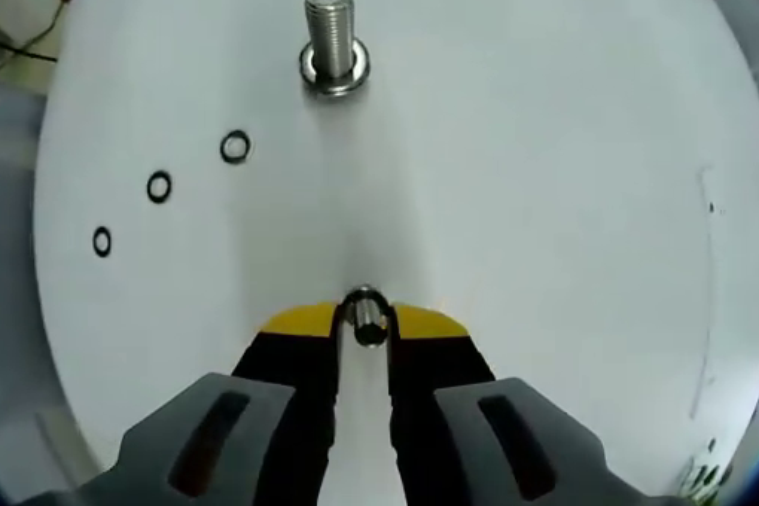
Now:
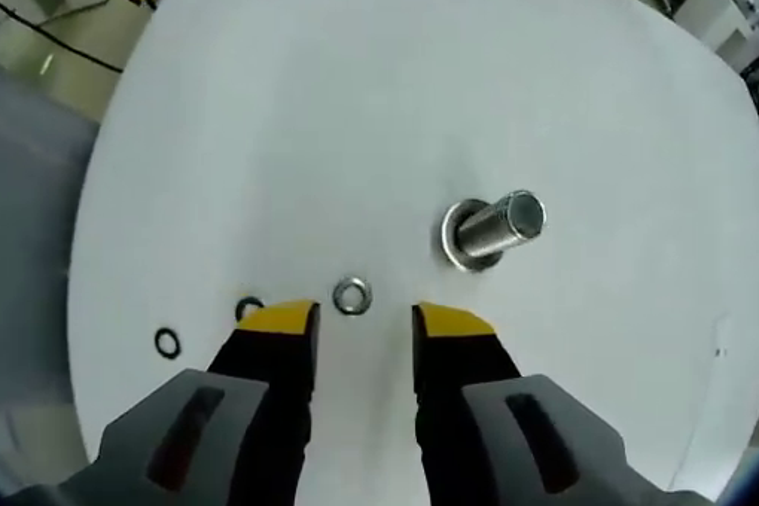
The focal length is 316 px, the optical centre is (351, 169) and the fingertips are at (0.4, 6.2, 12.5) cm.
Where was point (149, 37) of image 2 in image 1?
[78, 30]
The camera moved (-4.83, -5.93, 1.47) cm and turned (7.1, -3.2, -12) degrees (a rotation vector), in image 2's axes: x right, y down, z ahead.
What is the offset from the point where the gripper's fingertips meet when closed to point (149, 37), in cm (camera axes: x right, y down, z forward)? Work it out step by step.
Match in image 1: (78, 30)
Lens distortion: too large to triangulate
Depth by eye ≈ 21.3 cm
Right of the camera ≈ -17.3 cm
Down from the camera ≈ -11.3 cm
From the fingertips = (right, down, depth) − fingertips = (-17.3, -11.3, 21.3) − (0.4, 6.2, 12.5) = (-17.7, -17.5, 8.8) cm
Would the fingertips close on that exact spot? no
